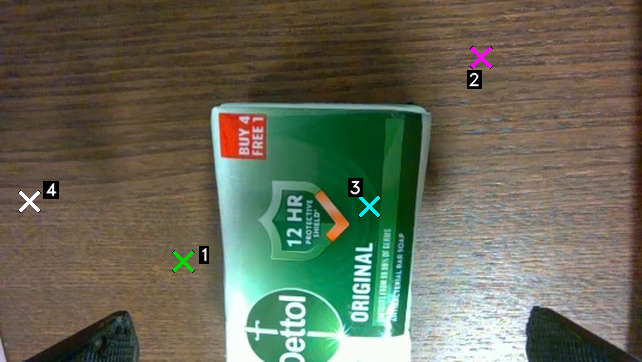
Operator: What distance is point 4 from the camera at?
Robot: Around 13.5 cm.
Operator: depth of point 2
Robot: The depth is 11.8 cm.
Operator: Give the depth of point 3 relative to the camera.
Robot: The depth is 9.9 cm.
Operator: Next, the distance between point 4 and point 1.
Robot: I get 5.8 cm.
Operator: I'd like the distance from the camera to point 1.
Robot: I'd estimate 13.7 cm.
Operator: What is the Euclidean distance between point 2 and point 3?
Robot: Looks like 6.0 cm.
